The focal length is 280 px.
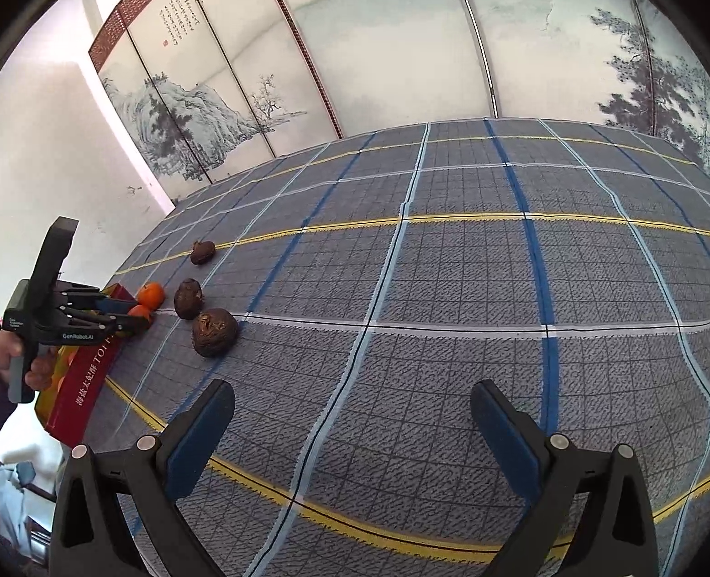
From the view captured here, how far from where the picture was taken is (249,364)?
17.5cm

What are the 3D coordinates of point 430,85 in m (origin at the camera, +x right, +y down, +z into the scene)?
(0.214, -0.576, 0.621)

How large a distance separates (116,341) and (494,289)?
1.364ft

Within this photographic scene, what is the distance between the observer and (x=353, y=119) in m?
0.775

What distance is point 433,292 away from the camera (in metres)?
0.169

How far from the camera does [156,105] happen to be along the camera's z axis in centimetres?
100.6

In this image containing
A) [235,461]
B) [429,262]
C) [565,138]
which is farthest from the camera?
[565,138]

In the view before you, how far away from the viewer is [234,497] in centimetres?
10.9

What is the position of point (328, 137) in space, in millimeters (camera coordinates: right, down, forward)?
(-90, -530, 882)

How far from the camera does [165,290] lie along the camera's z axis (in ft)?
1.029

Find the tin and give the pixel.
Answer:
(87, 379)

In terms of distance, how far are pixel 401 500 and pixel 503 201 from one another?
23.0 centimetres

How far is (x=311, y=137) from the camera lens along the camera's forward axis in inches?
36.61

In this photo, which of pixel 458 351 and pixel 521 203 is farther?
pixel 521 203

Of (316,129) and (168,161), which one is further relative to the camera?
(168,161)

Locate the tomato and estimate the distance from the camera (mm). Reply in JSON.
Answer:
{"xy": [139, 312], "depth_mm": 257}

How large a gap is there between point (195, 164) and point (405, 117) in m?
1.221

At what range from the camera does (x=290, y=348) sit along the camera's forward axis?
0.573 feet

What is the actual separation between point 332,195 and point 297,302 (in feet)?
0.546
